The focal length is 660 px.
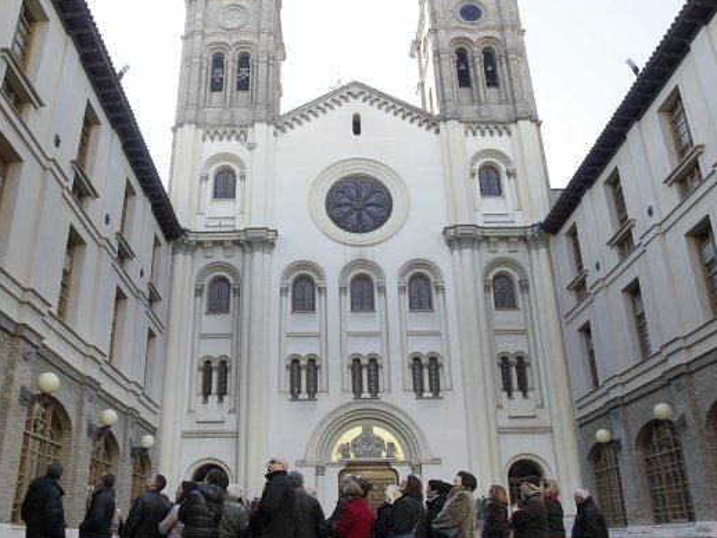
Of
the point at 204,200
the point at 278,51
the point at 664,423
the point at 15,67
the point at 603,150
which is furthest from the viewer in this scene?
the point at 278,51

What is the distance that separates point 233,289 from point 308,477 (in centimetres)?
848

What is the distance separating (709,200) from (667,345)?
13.7ft

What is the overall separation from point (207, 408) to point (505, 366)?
476 inches

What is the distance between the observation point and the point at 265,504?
281 inches

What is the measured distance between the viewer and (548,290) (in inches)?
1098

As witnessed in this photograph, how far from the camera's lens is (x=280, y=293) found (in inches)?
1085

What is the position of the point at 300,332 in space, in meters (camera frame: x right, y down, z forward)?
(-2.41, 2.59, 27.05)

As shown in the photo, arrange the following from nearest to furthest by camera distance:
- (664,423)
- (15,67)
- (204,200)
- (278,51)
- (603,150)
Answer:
(15,67)
(664,423)
(603,150)
(204,200)
(278,51)

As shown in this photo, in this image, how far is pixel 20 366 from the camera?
13.2 metres

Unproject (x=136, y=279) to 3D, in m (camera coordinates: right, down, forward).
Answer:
(-7.56, 0.35, 22.20)

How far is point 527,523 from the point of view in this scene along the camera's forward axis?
29.5 ft

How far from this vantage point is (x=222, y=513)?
24.0ft

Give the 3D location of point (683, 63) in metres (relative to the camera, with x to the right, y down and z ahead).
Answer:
(8.99, -5.71, 19.30)

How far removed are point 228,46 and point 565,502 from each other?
25.8 m

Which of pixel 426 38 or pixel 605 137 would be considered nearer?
pixel 605 137

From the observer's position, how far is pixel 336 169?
100ft

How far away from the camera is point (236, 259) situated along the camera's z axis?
28302 millimetres

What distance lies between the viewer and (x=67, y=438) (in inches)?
626

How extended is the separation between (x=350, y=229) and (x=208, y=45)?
12.5 m

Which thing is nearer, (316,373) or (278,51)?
(316,373)

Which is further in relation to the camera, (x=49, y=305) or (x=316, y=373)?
(x=316, y=373)

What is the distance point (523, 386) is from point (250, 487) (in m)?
11.4
